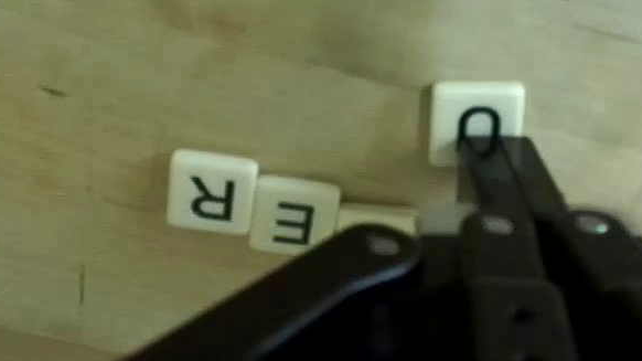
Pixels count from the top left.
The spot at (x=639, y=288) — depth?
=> 0.103 m
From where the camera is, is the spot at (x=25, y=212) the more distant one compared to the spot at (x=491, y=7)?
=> Yep
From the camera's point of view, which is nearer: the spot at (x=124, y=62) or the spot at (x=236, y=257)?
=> The spot at (x=124, y=62)
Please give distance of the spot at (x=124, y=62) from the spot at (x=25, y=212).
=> 0.047 m
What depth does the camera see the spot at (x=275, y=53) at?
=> 0.162 m
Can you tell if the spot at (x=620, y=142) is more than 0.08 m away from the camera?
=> Yep
